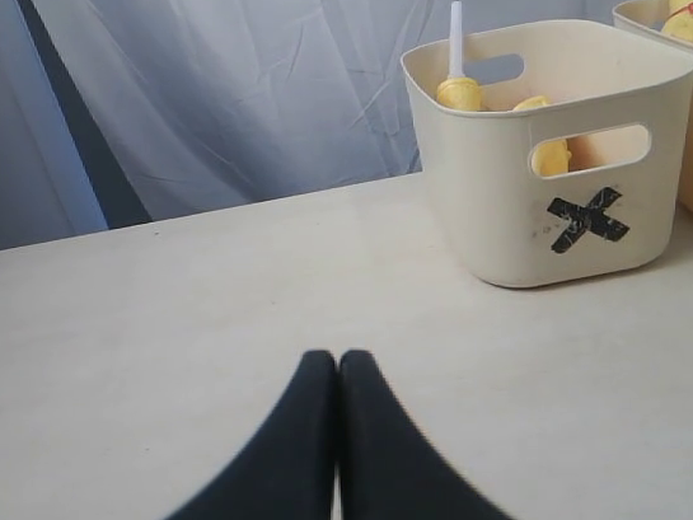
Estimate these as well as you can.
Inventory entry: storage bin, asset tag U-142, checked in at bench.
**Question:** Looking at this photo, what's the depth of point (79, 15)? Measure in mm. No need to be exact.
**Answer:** 811

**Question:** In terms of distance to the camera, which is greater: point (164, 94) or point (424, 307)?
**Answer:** point (164, 94)

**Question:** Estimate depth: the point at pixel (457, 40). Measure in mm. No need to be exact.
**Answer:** 599

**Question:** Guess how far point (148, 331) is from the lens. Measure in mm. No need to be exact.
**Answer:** 522

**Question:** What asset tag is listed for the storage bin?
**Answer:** The storage bin's asset tag is U-142.

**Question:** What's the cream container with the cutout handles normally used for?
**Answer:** Storing and carrying things

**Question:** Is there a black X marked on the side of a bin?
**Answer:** Yes, in black tape

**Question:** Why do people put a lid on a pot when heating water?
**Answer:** A lid keeps the heat in, so the water boils faster.

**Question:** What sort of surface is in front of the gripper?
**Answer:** A pale, flat tabletop

